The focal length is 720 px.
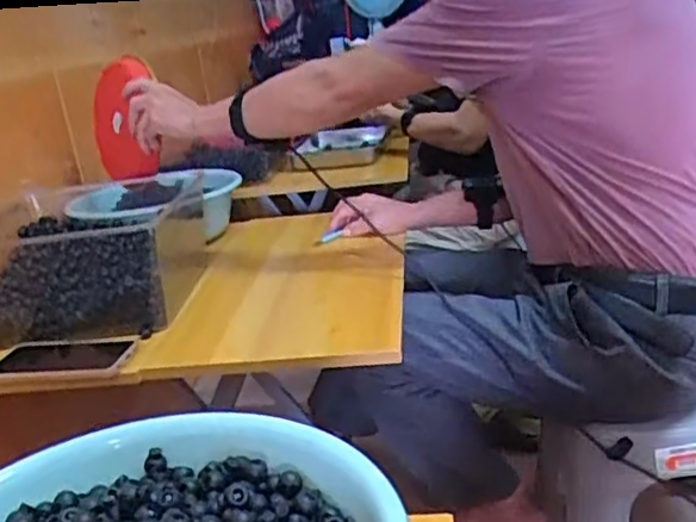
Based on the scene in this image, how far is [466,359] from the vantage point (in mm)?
948

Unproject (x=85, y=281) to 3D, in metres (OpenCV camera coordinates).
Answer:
(-0.366, 0.029, 1.001)

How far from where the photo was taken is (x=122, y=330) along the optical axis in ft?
2.924

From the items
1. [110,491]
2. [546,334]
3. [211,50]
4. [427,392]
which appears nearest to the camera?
[110,491]

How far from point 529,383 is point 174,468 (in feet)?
1.816

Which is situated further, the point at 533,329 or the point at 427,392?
the point at 427,392

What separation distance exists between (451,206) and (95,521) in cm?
80.5

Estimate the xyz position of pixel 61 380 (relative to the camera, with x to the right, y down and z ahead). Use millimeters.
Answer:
(-324, 135, 812)

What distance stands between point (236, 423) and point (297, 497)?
0.080m

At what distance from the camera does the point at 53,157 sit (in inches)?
51.65

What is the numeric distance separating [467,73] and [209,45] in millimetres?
1314

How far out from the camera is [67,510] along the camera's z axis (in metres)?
0.455

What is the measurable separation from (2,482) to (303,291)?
2.115 ft

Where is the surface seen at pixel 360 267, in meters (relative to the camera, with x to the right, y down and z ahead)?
(0.019, 0.010, 1.064)

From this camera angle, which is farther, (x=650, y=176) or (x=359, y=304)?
(x=359, y=304)

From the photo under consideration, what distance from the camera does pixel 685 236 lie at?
2.997 ft

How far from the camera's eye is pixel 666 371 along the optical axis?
87.1 cm

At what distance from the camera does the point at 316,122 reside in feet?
3.074

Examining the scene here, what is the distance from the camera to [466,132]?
1465mm

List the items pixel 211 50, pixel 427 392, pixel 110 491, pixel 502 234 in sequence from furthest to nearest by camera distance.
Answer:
pixel 211 50 > pixel 502 234 > pixel 427 392 > pixel 110 491

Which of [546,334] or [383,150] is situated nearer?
[546,334]

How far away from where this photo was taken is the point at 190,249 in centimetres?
118.7

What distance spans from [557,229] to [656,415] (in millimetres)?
292
